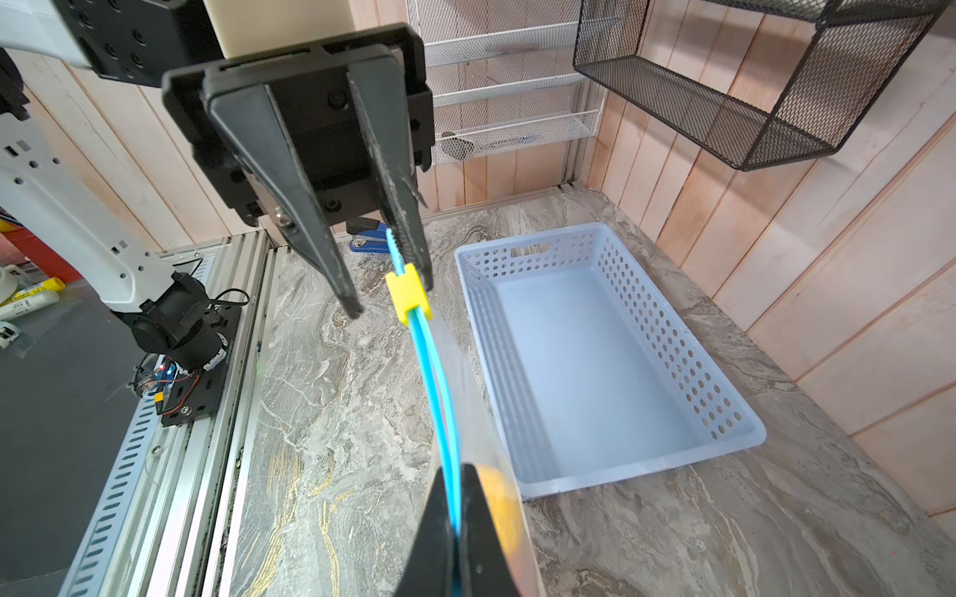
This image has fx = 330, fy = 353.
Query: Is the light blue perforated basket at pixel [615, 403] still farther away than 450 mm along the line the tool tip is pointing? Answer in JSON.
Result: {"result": false}
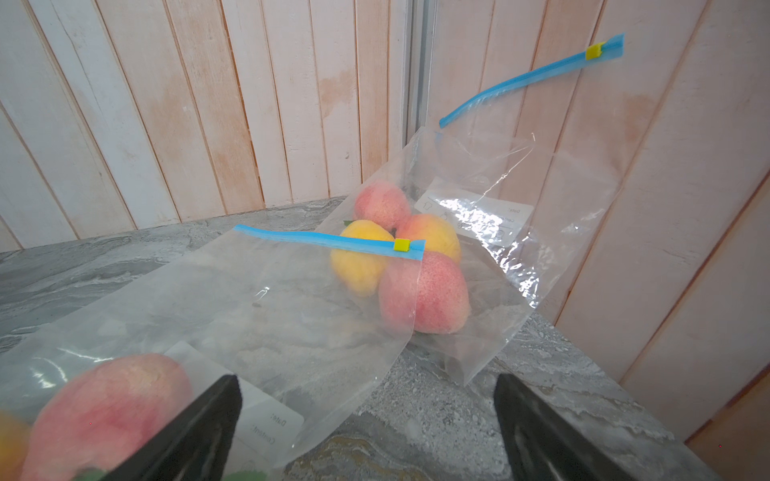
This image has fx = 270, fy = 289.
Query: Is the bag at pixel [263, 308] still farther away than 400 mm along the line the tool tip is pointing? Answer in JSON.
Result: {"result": false}
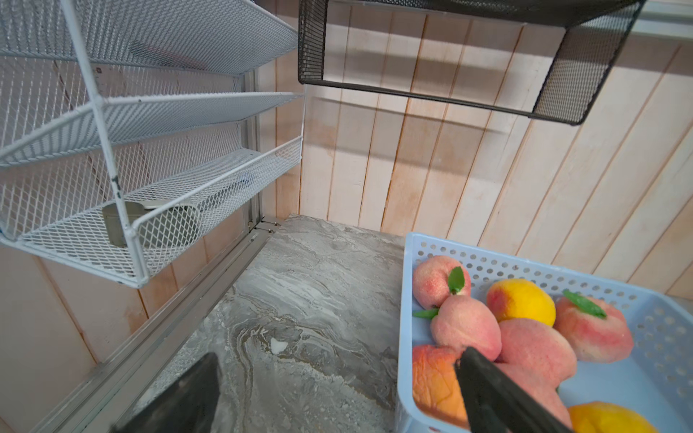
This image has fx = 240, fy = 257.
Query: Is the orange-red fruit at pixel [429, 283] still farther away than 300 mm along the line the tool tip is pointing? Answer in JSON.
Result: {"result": false}
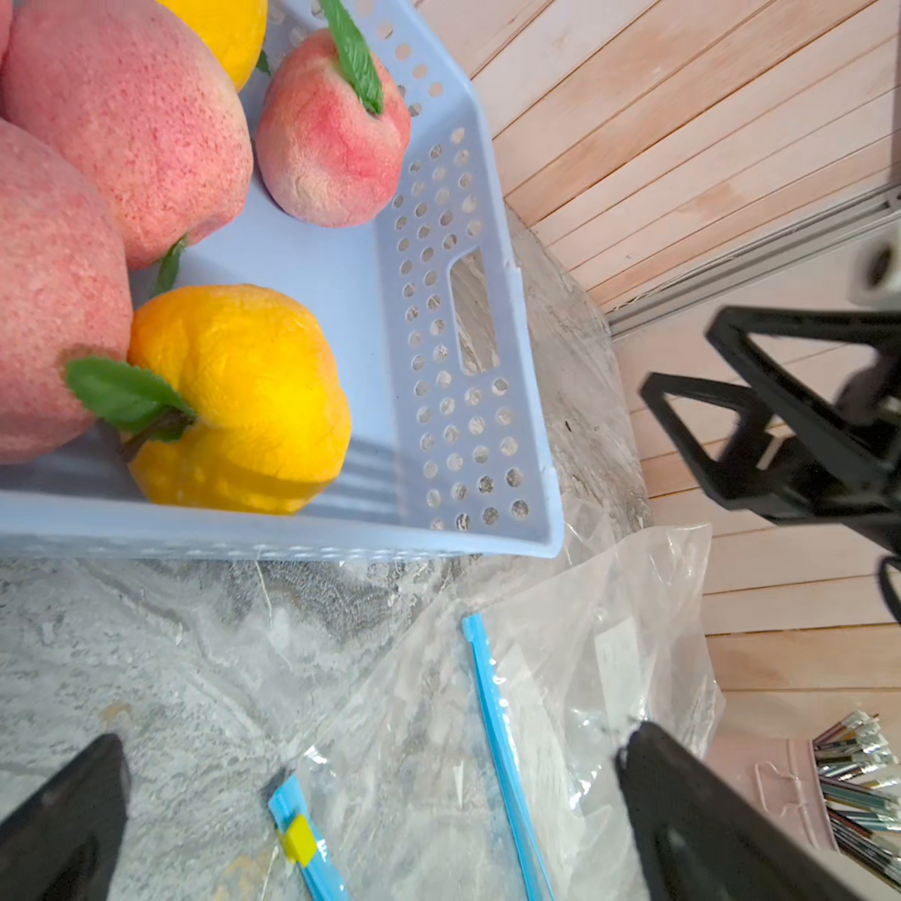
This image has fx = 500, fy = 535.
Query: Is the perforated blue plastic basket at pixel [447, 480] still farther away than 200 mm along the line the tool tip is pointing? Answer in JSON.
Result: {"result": false}
